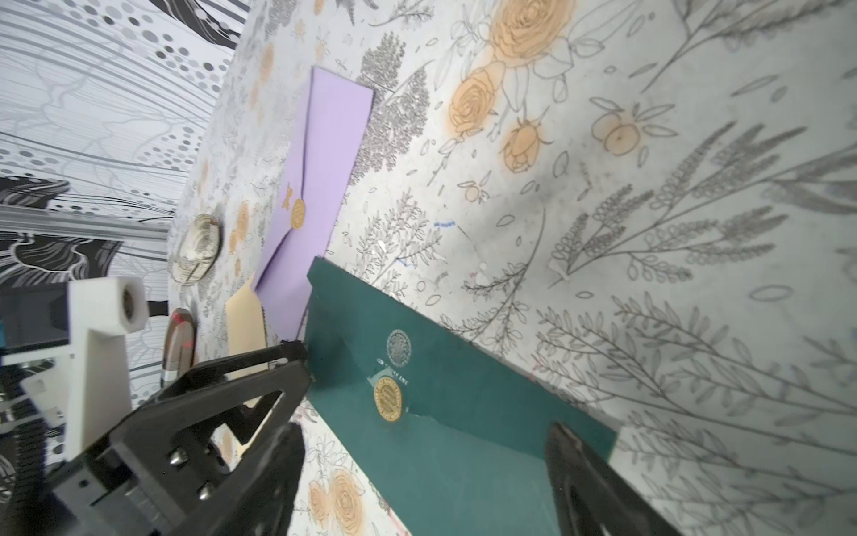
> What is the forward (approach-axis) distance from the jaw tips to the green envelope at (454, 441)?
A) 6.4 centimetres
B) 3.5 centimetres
B)
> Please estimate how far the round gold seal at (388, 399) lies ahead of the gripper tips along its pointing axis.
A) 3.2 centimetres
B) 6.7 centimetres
B)
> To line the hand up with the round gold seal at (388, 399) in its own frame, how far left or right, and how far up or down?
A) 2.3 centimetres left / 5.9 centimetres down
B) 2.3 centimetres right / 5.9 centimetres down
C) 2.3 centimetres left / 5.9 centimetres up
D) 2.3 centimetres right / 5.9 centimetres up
A)
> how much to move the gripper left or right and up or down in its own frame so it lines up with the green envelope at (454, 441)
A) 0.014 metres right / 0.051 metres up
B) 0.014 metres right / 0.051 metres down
B)
